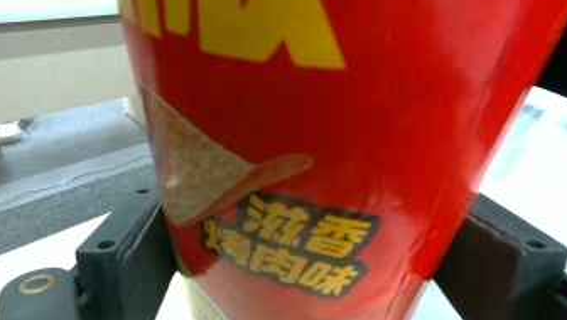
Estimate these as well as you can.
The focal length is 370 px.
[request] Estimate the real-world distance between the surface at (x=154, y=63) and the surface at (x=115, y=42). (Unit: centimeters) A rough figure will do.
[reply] Just about 160 centimeters.
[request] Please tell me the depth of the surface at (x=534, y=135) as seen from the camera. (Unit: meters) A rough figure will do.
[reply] Looks like 0.30 meters.
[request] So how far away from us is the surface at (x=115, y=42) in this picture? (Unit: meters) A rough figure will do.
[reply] About 1.44 meters from the camera.
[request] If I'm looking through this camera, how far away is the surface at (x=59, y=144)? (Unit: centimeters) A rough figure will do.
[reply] About 176 centimeters from the camera.
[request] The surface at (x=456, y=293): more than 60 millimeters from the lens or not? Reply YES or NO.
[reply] YES
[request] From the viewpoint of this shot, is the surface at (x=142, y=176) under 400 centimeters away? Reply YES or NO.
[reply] YES
